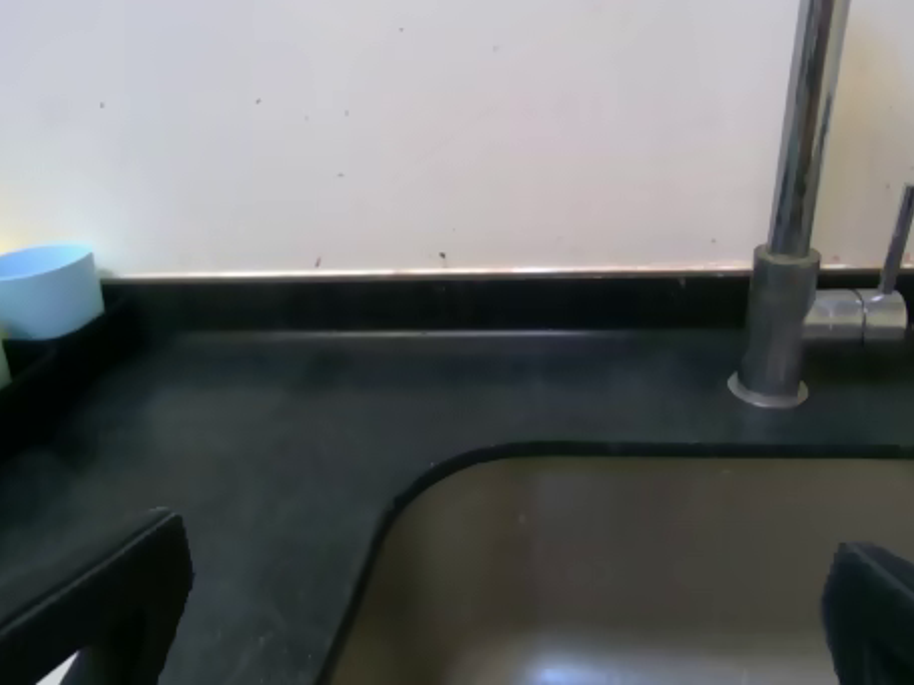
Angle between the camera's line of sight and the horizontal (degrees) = 28
